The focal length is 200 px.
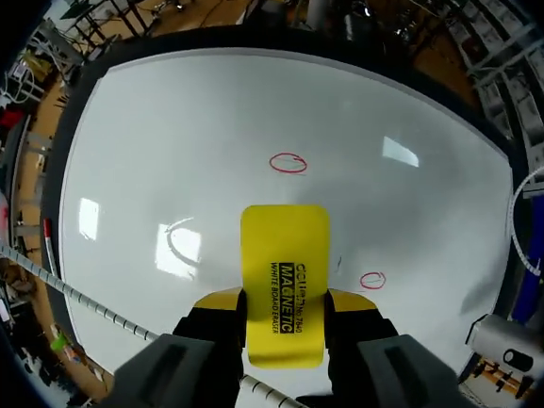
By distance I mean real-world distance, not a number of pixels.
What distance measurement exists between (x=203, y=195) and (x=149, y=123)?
12.5 cm

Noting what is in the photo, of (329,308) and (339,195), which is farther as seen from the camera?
(339,195)

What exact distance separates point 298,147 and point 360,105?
0.314ft

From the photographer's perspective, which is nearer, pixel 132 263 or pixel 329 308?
pixel 329 308

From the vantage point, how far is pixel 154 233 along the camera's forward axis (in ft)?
0.626

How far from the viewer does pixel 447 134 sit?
0.190 m

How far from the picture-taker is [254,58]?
0.202 m

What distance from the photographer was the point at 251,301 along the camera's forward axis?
3.72 inches

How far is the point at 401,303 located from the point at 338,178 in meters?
0.171

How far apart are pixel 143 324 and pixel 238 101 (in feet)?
0.988

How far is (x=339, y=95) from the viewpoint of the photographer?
0.195 m

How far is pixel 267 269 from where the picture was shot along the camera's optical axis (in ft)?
0.315

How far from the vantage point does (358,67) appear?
0.198 metres

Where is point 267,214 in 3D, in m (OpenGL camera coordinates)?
(-0.002, -0.005, -0.099)

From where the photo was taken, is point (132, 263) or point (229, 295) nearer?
point (229, 295)

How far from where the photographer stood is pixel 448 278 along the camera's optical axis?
0.587 feet

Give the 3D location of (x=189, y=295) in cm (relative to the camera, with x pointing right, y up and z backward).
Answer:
(-9.0, -9.8, -18.6)

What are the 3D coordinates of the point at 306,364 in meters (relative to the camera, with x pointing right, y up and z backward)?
(0.018, -0.092, -0.086)

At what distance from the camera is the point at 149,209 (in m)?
0.193

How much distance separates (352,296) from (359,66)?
10.47 inches

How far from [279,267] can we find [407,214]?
0.175 m
